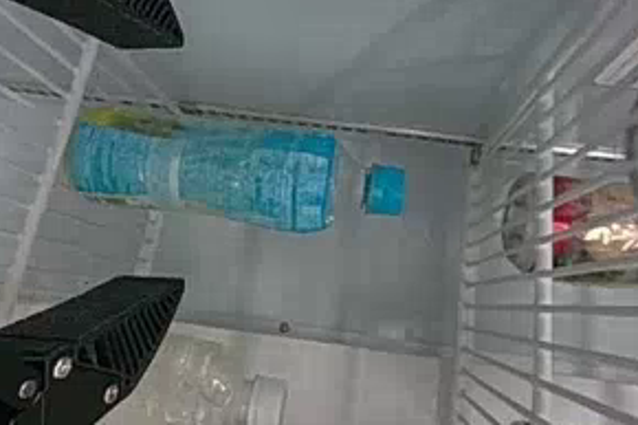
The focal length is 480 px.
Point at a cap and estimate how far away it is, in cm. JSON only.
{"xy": [383, 199], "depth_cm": 28.8}
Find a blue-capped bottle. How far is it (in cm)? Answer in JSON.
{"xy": [254, 175], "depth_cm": 27.4}
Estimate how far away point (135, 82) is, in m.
0.387
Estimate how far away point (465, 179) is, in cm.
44.3
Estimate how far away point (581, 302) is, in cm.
43.7
